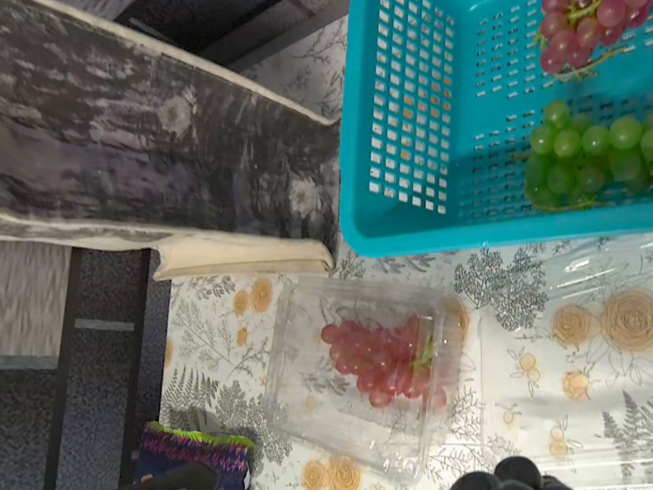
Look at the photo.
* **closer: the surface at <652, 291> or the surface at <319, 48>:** The surface at <652, 291>
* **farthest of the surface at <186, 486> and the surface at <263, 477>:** The surface at <263, 477>
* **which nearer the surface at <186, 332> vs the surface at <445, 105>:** The surface at <445, 105>
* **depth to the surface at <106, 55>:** 40cm
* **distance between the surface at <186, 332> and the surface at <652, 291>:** 57cm
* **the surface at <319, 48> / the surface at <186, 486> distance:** 46cm
